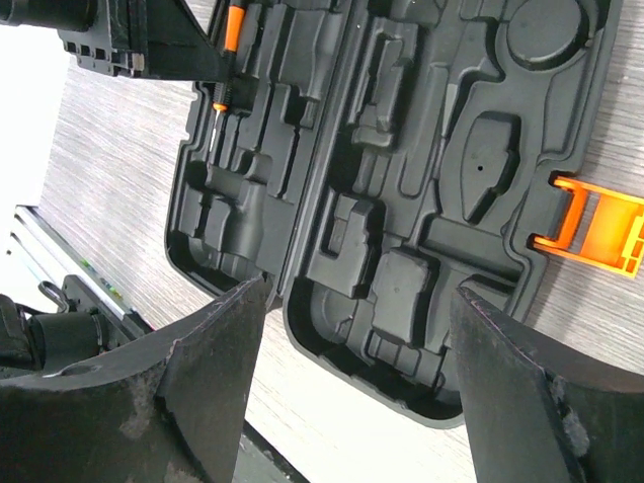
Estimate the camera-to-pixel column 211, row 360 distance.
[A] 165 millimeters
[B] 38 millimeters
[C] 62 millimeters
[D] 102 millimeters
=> [D] 102 millimeters
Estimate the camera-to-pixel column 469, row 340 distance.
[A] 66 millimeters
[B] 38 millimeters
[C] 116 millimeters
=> [C] 116 millimeters
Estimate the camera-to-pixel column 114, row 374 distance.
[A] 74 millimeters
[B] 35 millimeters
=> [A] 74 millimeters
